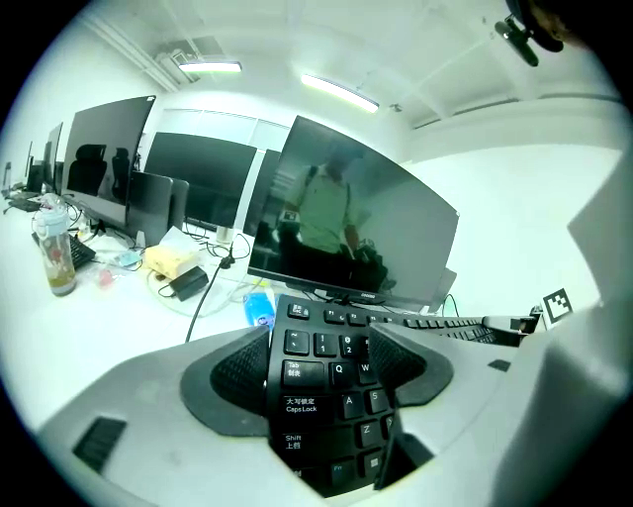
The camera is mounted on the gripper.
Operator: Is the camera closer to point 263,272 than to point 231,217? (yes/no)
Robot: yes
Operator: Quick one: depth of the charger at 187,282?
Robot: approx. 10.6 inches
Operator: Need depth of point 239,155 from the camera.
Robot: approx. 20.2 inches
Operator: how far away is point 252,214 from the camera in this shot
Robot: approx. 21.9 inches
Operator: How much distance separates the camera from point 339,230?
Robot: approx. 12.7 inches
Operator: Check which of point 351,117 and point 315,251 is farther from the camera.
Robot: point 351,117
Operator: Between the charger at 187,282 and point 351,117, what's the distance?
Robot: approx. 138.1 inches
